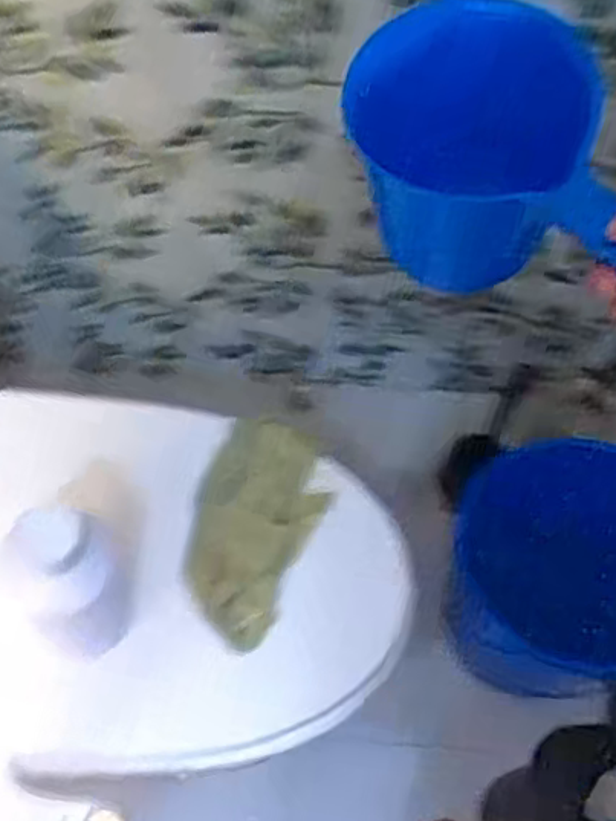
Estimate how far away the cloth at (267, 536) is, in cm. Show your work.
Edge pixels: (300, 430), (208, 624)
Actual size ≈ 21.5 cm
Apparent size = √((300 - 208)² + (624 - 430)²) = 215 px
Focal length ≈ 870 px
Depth = focal length · actual size / apparent size = 870 · 21.5 / 215 = 87.0 cm
